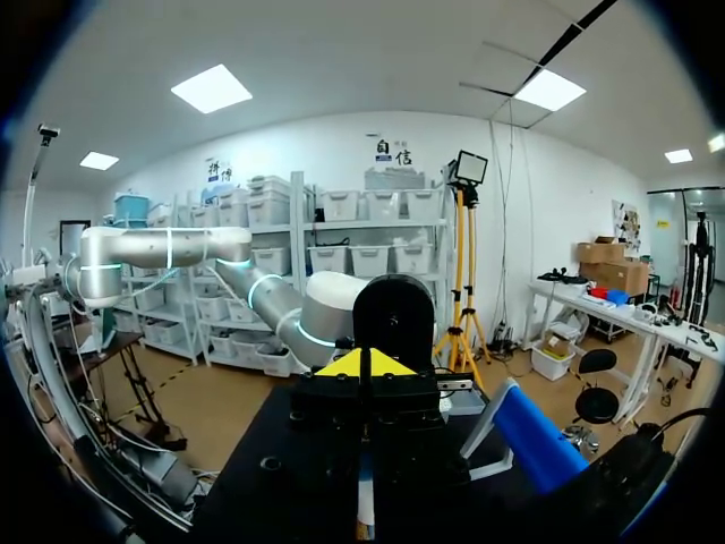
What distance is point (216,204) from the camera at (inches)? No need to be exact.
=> Around 89 in.
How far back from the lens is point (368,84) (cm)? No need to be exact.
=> Depth: 170 cm.
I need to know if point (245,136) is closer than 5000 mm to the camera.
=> yes
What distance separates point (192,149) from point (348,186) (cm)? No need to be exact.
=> They're about 226 cm apart.
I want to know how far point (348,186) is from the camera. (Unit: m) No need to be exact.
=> Looks like 2.27 m.
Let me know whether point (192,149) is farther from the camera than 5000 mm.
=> no
